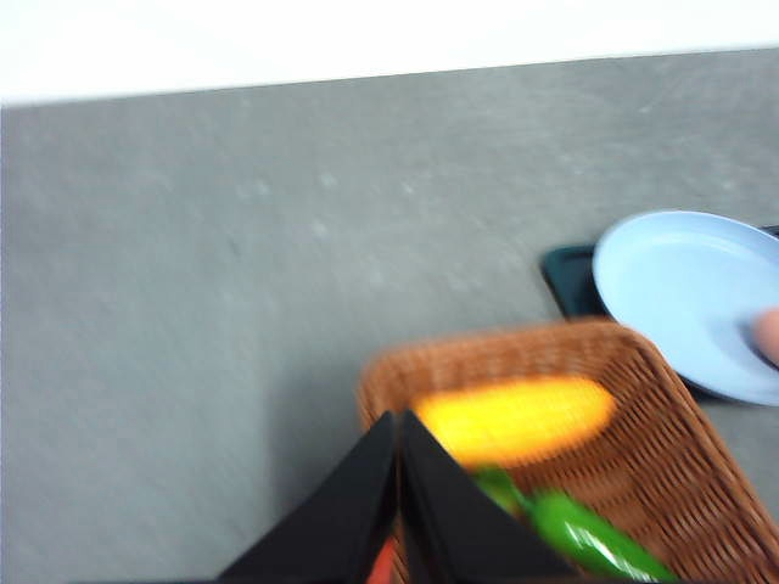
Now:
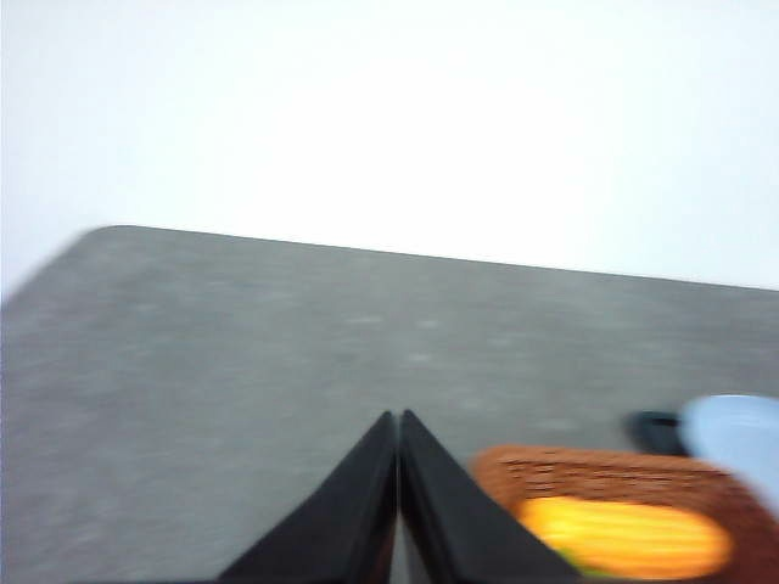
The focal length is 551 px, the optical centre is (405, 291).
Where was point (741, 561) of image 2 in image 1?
[633, 424]
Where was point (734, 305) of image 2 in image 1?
[667, 82]
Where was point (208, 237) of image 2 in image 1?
[54, 107]
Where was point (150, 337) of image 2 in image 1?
[9, 268]
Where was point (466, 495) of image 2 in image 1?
on the gripper
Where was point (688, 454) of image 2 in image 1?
[598, 291]
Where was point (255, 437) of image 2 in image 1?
[147, 370]
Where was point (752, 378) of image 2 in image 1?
[675, 179]
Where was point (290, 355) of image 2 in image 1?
[174, 258]
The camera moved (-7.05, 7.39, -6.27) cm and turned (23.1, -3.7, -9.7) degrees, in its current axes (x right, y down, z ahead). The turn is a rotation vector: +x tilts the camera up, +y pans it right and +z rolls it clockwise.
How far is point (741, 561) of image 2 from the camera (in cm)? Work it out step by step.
Same point in image 1: (633, 424)
Lens distortion: small
Without the rotation = (633, 424) rotated by (-23.1, 3.7, 9.7) degrees = (681, 766)
Parallax in y = 766 - 561 = 205 px
Pixels from centre = 766 - 291 = 475 px
Depth = (focal length * move down - pixels from centre * move ahead) / parallax = (551 * 7.39 - 475 * (-6.27)) / 205 = (4071.89 - (-2978.25)) / 205 = 7050.14 / 205 = 34.4 cm
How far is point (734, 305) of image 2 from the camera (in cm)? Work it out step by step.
Same point in image 1: (667, 82)
Lens distortion: small
Without the rotation = (667, 82) rotated by (-23.1, 3.7, 9.7) degrees = (710, 358)
Parallax in y = 358 - 305 = 53 px
Pixels from centre = 358 - 291 = 67 px
Depth = (focal length * move down - pixels from centre * move ahead) / parallax = (551 * 7.39 - 67 * (-6.27)) / 53 = (4071.89 - (-420.09)) / 53 = 4491.98 / 53 = 84.8 cm
